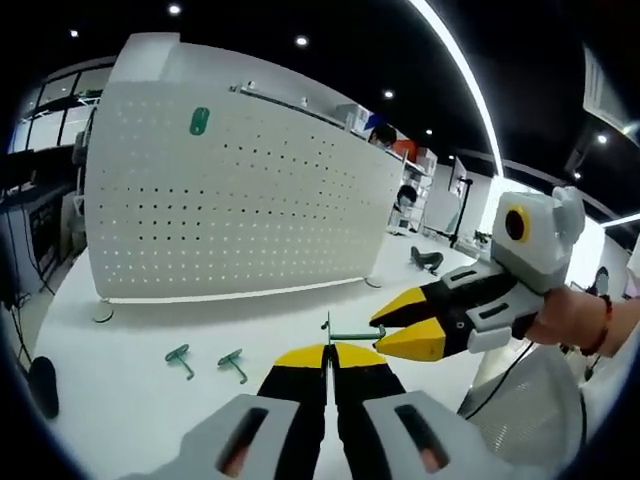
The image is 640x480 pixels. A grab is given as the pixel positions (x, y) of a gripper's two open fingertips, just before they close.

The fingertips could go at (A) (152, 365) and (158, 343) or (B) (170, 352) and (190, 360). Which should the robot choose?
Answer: B

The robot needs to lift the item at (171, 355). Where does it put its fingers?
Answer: [[155, 370], [199, 343]]

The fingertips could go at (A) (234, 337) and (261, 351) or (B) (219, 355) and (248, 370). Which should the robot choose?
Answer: B

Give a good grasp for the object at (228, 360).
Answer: [[210, 360], [247, 362]]

